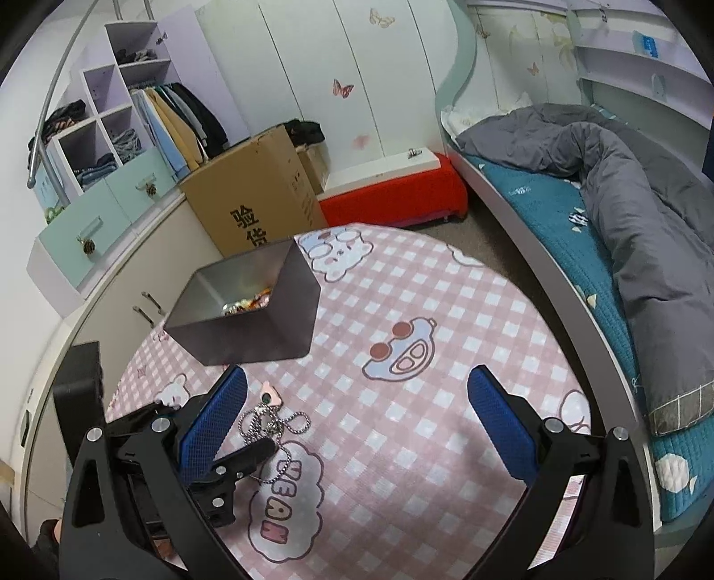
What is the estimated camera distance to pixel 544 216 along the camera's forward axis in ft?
2.22

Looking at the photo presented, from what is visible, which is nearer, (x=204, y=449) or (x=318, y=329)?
(x=204, y=449)

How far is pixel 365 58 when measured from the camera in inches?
44.25

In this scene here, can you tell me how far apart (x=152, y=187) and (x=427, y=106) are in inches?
59.11

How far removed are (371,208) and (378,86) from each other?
0.74 meters

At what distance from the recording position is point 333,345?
236mm

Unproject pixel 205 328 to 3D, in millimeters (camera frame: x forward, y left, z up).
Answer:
(217, 134, -34)

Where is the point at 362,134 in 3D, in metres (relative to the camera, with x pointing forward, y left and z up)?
(1.459, -0.037, 0.928)

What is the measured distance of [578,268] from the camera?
0.51 metres

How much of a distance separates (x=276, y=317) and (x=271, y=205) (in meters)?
0.95

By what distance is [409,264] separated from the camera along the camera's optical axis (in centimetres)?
27.5

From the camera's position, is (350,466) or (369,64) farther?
(369,64)

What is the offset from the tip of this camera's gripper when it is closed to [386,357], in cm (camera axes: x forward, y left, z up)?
(8.1, -2.3, -1.6)

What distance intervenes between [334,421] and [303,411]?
0.03 meters

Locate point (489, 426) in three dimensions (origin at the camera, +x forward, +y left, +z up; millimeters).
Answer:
(87, -51, -52)

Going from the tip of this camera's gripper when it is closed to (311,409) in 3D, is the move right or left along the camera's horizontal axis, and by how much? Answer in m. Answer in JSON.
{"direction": "left", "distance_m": 0.036}

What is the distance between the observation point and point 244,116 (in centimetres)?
132.6

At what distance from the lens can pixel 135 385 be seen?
28.4 centimetres

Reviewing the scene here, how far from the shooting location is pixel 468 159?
114.2cm

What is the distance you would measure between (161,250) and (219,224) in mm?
303

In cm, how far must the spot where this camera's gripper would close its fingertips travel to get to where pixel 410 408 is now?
7.3

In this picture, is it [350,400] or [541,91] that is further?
[541,91]

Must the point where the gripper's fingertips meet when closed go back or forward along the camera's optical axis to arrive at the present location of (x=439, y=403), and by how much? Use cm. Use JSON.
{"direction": "forward", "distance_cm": 4.1}

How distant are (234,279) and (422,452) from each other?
10.34 inches

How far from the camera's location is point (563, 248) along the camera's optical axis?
57.1cm

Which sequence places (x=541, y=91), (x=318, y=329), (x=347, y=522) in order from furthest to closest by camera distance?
1. (x=541, y=91)
2. (x=318, y=329)
3. (x=347, y=522)

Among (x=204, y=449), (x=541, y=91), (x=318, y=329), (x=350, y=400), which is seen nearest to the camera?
(x=204, y=449)
